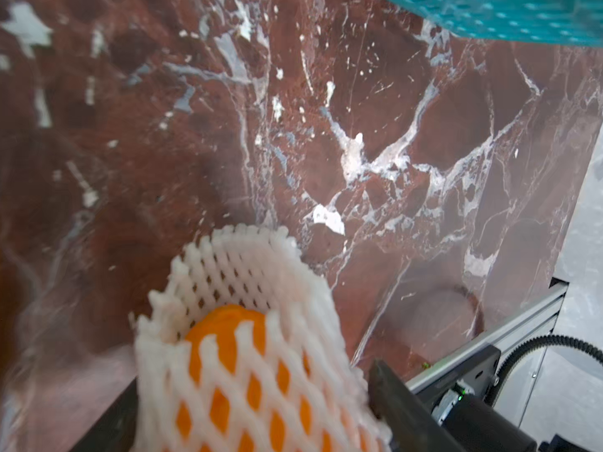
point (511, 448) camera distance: 24.5 centimetres.
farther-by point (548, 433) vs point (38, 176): 44.9 centimetres.
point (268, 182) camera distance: 12.3 centimetres.
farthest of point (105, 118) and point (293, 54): Point (293, 54).
